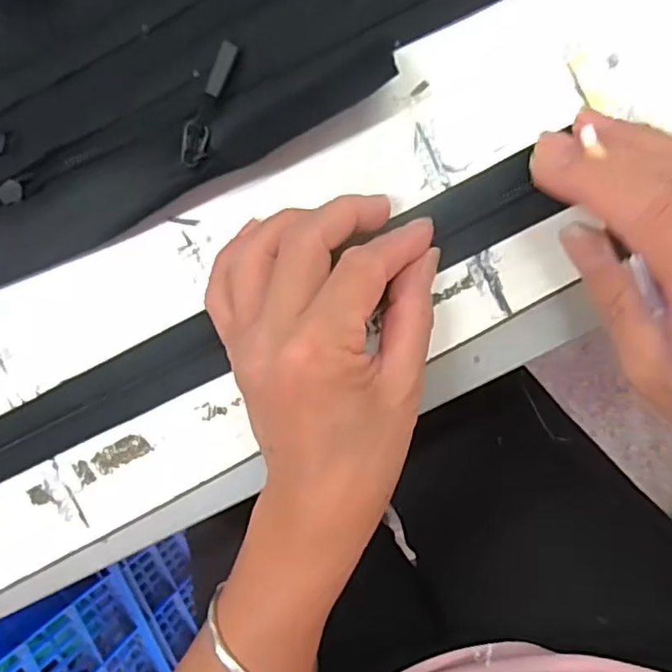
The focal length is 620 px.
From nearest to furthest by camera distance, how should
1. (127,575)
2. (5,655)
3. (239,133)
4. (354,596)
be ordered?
(239,133), (354,596), (5,655), (127,575)

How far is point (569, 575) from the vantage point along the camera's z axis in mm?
352

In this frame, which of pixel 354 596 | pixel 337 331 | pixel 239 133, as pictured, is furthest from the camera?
pixel 354 596

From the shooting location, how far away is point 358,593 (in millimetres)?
443

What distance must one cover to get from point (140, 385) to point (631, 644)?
0.303 meters

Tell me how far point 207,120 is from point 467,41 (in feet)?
0.383

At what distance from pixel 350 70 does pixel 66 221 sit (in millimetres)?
145

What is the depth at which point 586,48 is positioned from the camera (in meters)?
0.269

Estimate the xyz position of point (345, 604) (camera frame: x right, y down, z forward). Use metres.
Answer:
(0.008, 0.202, 0.444)

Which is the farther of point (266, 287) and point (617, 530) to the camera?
point (617, 530)

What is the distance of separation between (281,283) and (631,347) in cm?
13.7

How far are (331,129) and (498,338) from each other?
0.119m

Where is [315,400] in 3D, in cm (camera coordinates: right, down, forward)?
(-0.7, 2.4, 22.3)

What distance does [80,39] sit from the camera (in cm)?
29.3

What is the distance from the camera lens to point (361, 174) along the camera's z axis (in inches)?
11.02

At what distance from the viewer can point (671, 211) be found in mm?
208

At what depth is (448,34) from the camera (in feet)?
0.911

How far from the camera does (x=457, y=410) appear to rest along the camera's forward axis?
41.2cm

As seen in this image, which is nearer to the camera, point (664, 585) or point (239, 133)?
point (239, 133)

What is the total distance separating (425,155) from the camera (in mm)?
280

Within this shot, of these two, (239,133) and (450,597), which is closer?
(239,133)

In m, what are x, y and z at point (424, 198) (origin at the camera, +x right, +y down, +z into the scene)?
(0.039, -0.059, 0.279)

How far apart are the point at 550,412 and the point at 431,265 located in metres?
0.198
